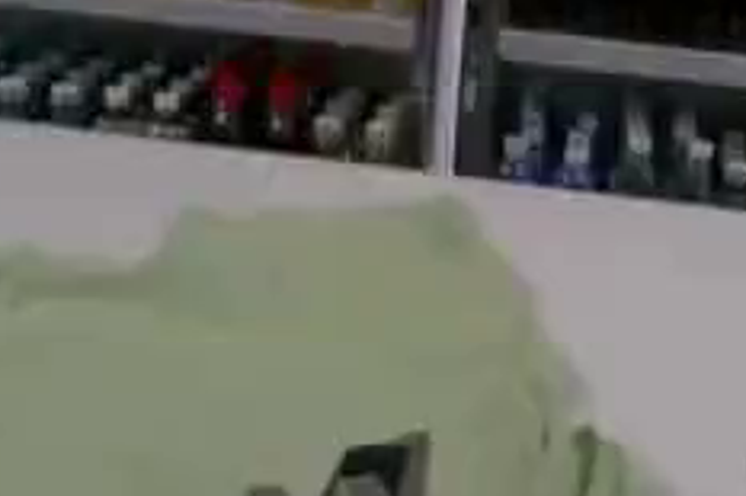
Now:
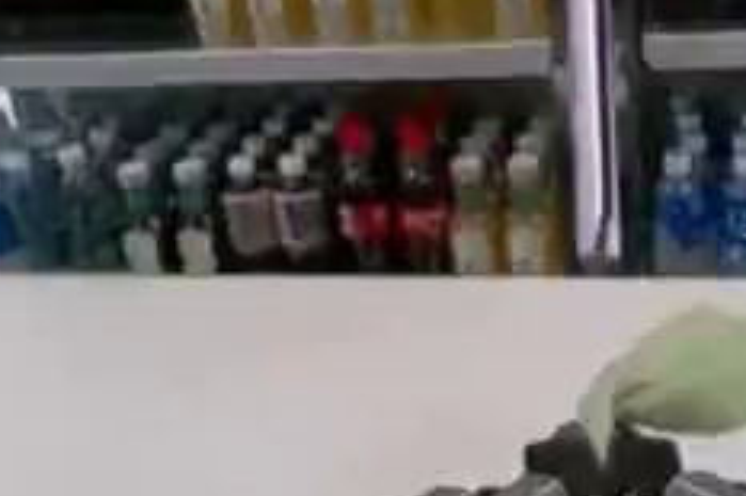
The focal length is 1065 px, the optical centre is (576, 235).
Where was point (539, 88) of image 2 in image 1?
[401, 66]
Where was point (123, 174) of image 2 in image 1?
[1, 87]
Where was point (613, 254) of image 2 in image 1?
hidden
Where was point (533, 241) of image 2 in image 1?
hidden
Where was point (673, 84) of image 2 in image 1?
[525, 83]
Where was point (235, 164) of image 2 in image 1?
[111, 94]
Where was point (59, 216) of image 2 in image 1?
out of view
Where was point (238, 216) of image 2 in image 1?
hidden
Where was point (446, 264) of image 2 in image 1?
hidden
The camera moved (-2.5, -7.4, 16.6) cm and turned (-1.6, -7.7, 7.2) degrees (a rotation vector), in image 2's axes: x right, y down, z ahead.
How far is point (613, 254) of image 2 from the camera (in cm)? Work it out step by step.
Same point in image 1: hidden, so can't triangulate
Estimated depth ≈ 123.1 cm
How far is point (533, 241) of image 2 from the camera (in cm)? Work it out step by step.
Same point in image 1: hidden, so can't triangulate
Estimated depth ≈ 130.8 cm
